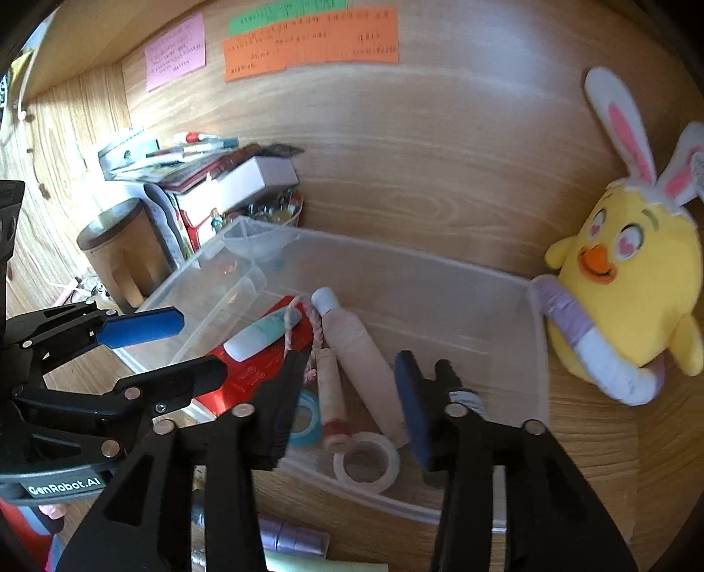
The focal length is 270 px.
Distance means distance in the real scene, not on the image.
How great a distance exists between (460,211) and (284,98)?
0.23 meters

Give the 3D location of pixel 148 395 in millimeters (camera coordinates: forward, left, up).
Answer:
(76, 74, -38)

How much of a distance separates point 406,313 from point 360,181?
0.15m

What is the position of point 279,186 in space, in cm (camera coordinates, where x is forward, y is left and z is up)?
(26.6, 7.2, 11.2)

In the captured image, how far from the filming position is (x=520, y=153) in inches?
7.61

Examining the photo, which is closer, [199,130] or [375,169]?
[375,169]

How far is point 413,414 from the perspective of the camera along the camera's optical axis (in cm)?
8.4

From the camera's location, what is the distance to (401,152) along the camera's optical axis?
24.2 cm

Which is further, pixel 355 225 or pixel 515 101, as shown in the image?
pixel 355 225

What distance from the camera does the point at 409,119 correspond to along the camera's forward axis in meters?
0.22

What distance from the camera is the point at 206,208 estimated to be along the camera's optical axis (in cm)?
27.4

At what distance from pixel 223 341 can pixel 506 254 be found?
307mm

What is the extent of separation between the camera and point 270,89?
23.1 cm

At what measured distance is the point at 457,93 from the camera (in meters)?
0.18

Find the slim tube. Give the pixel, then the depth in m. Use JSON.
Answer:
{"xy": [331, 396], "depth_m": 0.156}

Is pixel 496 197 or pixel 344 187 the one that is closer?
pixel 496 197

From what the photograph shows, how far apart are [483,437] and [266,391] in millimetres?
71

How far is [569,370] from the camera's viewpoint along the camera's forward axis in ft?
0.54

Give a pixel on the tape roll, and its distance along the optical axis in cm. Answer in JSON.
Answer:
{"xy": [368, 462], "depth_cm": 14.0}
